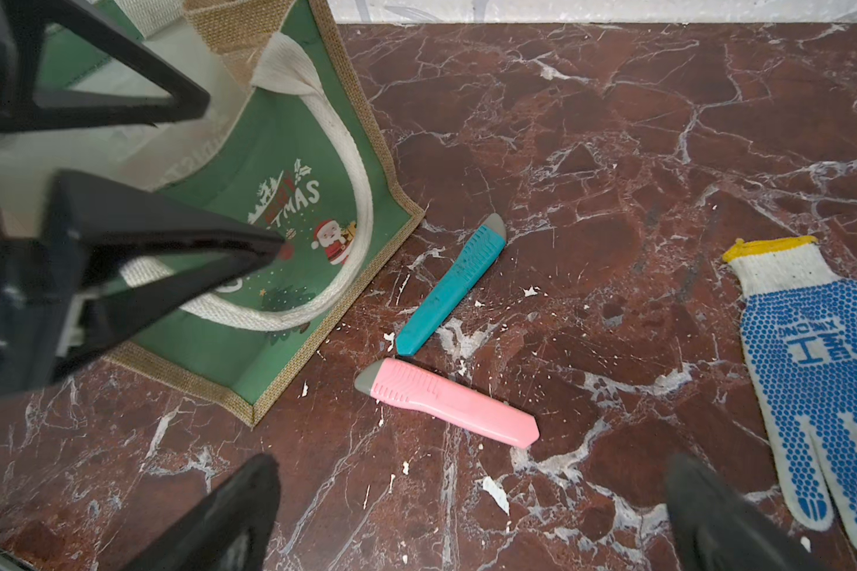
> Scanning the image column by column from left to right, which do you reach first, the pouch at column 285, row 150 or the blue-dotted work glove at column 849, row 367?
the pouch
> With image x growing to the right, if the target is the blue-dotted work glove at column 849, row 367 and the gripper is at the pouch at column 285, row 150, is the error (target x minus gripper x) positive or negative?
positive
